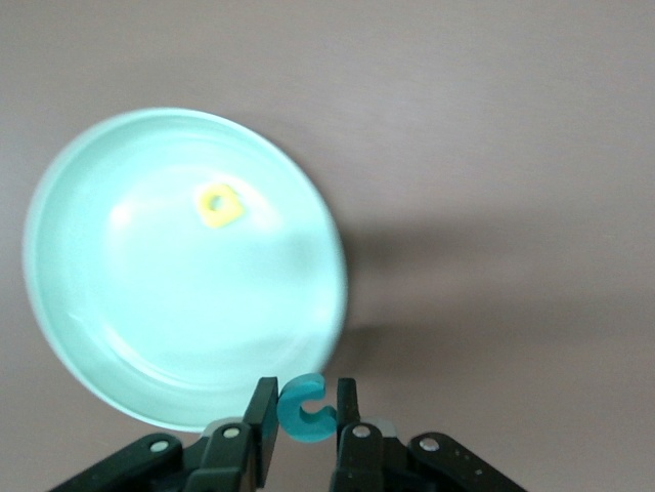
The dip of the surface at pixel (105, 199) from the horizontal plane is 18 deg.
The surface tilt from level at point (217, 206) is 3 deg.
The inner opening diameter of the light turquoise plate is 184 mm.
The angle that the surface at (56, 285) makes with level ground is 31 deg.
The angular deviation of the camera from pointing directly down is 12 deg.
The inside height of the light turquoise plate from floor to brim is 18 mm.
